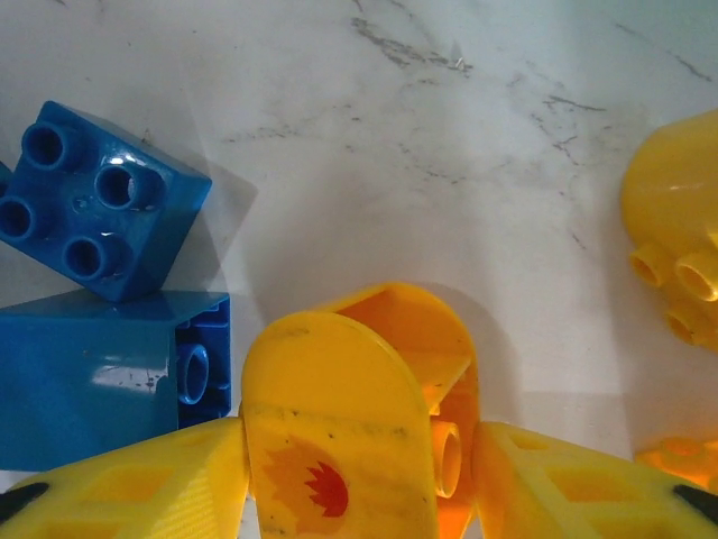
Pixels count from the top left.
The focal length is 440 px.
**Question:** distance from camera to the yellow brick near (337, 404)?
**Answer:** 75 mm

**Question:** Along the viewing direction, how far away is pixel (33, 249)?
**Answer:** 90 mm

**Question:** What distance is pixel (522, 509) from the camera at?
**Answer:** 67 mm

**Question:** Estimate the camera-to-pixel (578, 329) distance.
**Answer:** 108 mm

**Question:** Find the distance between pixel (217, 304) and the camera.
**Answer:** 105 mm

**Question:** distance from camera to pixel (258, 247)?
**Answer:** 110 mm

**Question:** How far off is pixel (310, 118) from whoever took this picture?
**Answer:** 105 mm

